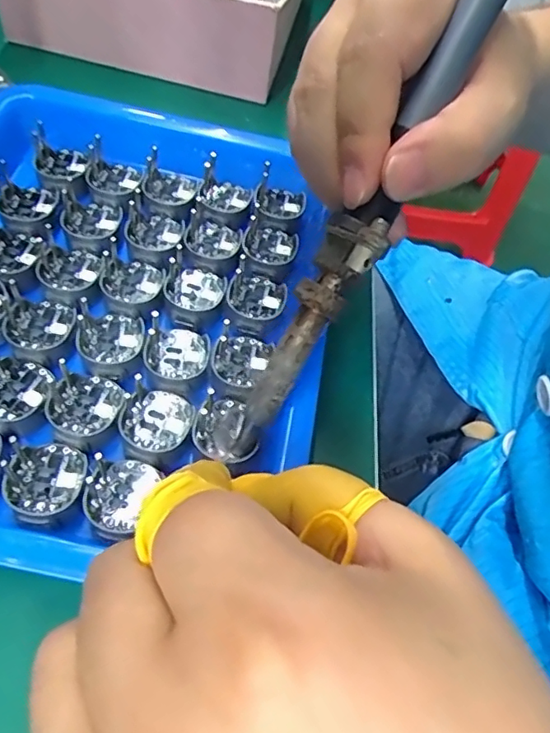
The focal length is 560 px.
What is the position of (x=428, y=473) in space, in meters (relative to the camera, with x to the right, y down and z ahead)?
(0.094, 0.065, 0.345)

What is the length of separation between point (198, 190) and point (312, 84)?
10.0 centimetres

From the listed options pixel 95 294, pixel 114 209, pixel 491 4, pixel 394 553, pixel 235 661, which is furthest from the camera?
pixel 114 209

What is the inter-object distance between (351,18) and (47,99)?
16.3cm

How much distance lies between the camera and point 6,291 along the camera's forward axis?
229mm

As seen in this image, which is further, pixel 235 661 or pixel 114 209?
pixel 114 209

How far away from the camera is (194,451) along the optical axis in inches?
8.06

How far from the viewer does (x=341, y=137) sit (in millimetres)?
182

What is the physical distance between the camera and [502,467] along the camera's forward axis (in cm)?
31.2

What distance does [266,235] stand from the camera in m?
0.266

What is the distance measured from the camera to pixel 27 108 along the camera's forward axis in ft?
0.897

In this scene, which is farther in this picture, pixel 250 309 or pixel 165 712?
pixel 250 309

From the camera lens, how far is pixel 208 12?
313 millimetres

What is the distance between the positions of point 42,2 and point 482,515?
0.358 m

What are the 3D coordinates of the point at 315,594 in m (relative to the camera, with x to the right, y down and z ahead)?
(0.007, 0.037, 0.092)

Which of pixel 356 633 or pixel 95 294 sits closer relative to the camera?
pixel 356 633

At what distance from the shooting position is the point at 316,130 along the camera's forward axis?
0.188 m

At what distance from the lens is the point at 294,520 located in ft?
0.454

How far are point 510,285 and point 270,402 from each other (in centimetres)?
30.2

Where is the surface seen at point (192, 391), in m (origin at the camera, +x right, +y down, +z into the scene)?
(-0.032, 0.010, 0.218)

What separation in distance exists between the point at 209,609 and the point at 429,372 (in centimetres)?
34.0

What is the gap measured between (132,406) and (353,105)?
12.9cm

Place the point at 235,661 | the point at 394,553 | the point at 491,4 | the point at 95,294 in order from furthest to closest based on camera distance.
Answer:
the point at 95,294 > the point at 491,4 > the point at 394,553 > the point at 235,661
